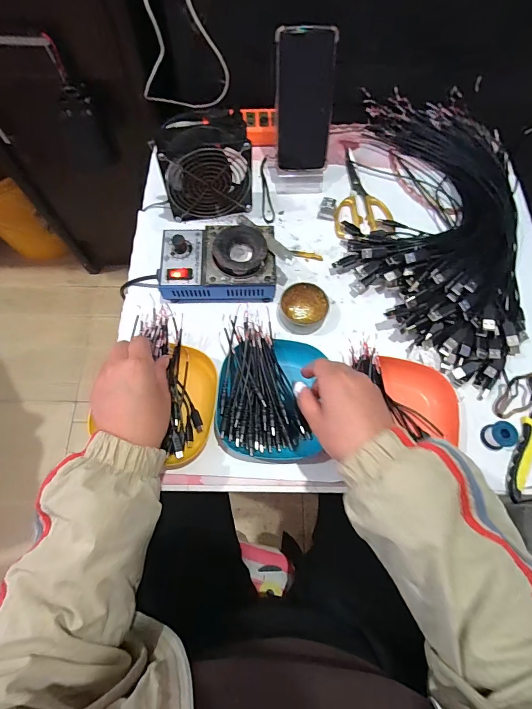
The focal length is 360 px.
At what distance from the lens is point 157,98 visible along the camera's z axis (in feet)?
1.864

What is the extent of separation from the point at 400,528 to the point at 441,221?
455mm

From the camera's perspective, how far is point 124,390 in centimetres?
34.0

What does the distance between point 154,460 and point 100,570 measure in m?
0.092

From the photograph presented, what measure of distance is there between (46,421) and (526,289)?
1082mm

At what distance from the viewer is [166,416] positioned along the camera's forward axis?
0.363 meters

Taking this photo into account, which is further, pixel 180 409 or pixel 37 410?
pixel 37 410

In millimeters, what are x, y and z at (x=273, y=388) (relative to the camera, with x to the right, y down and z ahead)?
(9, 40, 433)

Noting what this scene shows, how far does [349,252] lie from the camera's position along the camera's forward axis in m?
0.511

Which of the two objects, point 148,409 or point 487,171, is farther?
point 487,171

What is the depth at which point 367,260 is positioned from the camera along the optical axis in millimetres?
497

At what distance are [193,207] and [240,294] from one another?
154 mm

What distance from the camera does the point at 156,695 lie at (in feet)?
0.769

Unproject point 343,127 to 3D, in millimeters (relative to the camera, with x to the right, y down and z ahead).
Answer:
(132, -387, 619)

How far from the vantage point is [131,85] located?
577mm

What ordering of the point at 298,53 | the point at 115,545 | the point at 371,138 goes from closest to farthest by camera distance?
the point at 115,545, the point at 298,53, the point at 371,138

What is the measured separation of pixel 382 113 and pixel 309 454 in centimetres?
56.0

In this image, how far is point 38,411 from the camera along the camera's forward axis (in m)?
0.962

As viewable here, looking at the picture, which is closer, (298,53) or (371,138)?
(298,53)

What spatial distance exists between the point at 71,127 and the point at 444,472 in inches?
29.87

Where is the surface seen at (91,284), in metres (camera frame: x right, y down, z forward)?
(-0.508, -0.204, 1.062)

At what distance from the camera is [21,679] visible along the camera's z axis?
25.2cm

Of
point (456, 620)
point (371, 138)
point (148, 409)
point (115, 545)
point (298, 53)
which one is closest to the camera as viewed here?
point (456, 620)
